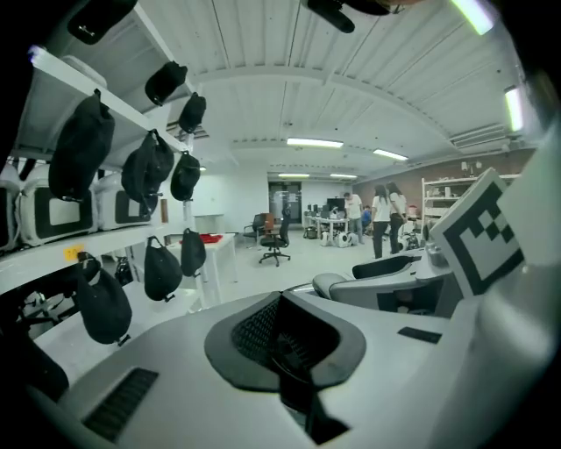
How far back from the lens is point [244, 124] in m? 2.31
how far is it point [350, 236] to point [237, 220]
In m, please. 3.56
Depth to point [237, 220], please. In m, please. 4.31
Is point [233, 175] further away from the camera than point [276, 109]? Yes.
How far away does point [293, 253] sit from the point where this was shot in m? 3.27
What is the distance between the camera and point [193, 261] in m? 0.60
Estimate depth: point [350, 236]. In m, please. 3.55
